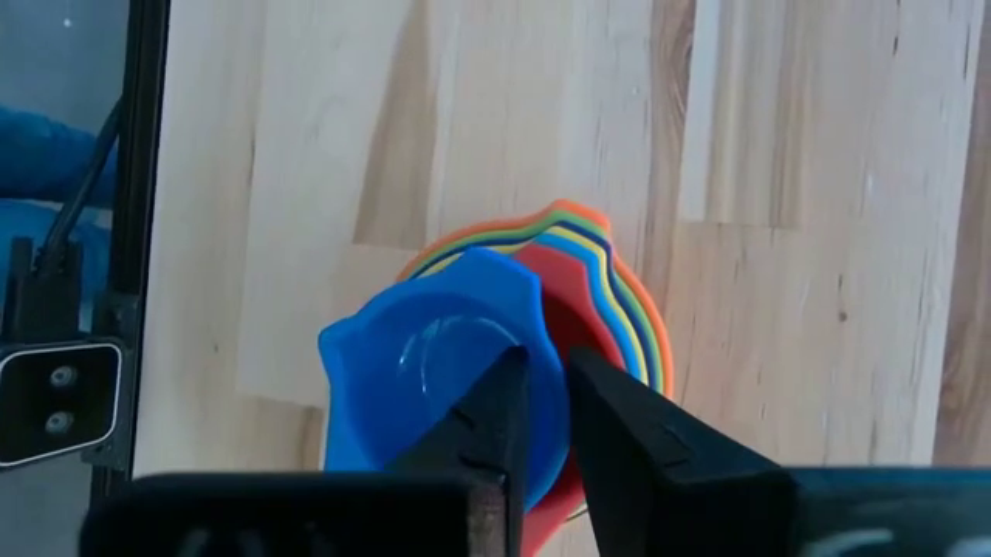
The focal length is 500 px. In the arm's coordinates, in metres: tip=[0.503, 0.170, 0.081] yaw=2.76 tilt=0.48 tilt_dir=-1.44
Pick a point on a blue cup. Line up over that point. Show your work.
Blue cup: at (431, 376)
Going straight down, the gripper lands at: (587, 340)
Offset right in the picture ~ -0.029 m
Offset up in the picture ~ -0.004 m
Picture right, in the arm's axes = (cos(yaw), sin(yaw)) = (cos(2.76), sin(2.76)) = (-0.928, 0.372)
Picture up, in the arm's axes = (-sin(yaw), cos(yaw)) = (-0.372, -0.928)
Move = offset right * picture right + offset up * picture up = -0.029 * (-0.928, 0.372) + (-0.004) * (-0.372, -0.928) = (0.028, -0.007) m
Goal = tip + move = (0.503, 0.170) + (0.028, -0.007) = (0.531, 0.163) m
Length of the move = sqrt(0.028**2 + (-0.007)**2) = 0.029 m
Lined up to begin with (within 0.02 m)? 0.029 >= 0.02, so no
